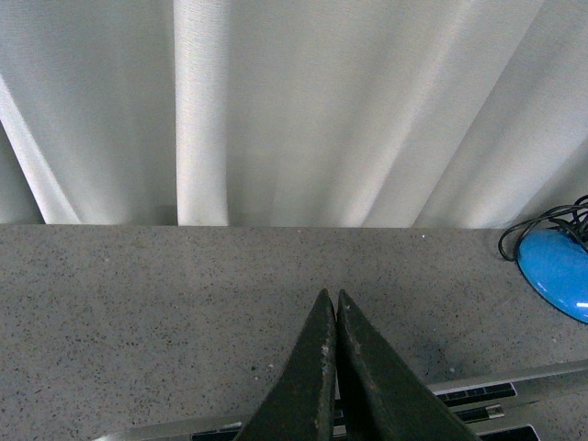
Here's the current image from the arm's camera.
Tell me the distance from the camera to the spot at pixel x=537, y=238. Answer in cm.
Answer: 46.4
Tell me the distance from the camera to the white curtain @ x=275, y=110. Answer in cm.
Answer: 33.7
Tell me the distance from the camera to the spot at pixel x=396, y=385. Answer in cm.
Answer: 6.6
